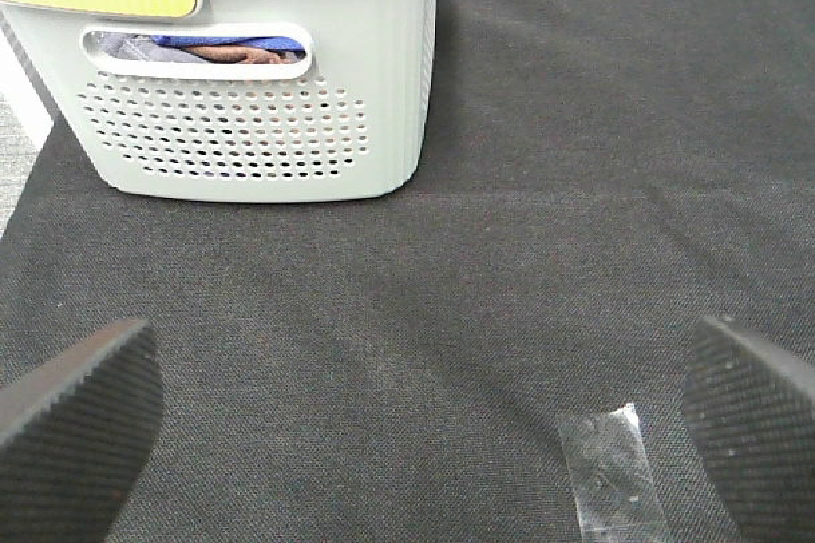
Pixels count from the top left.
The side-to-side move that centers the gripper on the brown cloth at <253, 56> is 3.6 inches to the left.
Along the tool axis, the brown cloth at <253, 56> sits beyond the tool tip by 10.8 inches.
